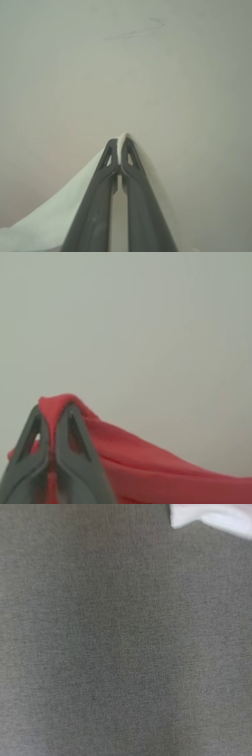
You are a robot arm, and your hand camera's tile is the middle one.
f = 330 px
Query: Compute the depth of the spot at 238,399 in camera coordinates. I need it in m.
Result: 0.590 metres
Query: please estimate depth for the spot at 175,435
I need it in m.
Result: 0.504 metres
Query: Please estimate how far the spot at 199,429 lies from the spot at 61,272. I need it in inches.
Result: 12.0 inches
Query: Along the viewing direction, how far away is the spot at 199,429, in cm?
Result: 52.4 centimetres
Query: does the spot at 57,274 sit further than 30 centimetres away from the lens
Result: yep
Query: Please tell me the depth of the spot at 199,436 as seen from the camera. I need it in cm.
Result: 52.1 centimetres
